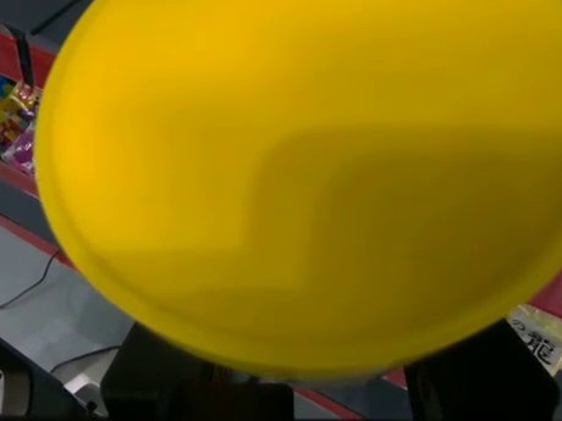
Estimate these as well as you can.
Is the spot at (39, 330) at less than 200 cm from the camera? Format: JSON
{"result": true}
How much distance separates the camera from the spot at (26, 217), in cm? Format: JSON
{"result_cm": 119.3}
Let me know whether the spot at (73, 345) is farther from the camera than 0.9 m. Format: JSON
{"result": true}
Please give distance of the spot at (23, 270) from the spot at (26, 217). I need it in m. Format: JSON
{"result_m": 0.160}
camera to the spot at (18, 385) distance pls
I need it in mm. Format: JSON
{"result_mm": 363}
